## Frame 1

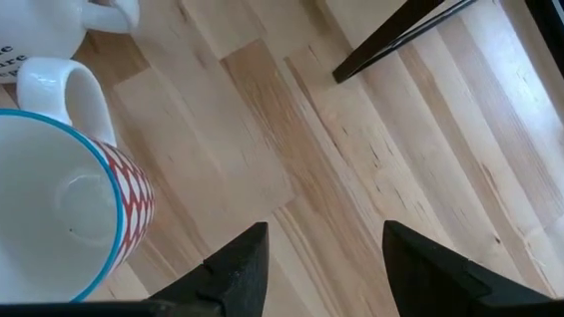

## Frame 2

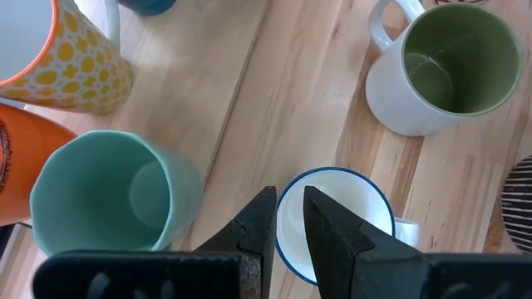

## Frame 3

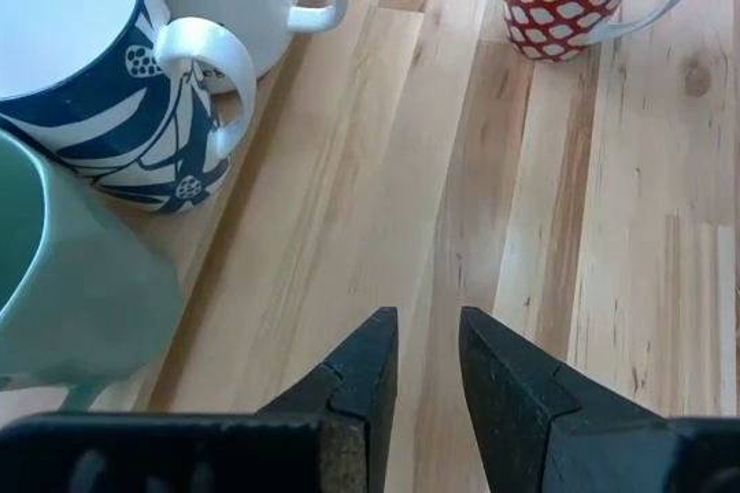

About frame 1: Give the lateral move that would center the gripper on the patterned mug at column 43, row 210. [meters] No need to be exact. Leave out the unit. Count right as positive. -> -0.18
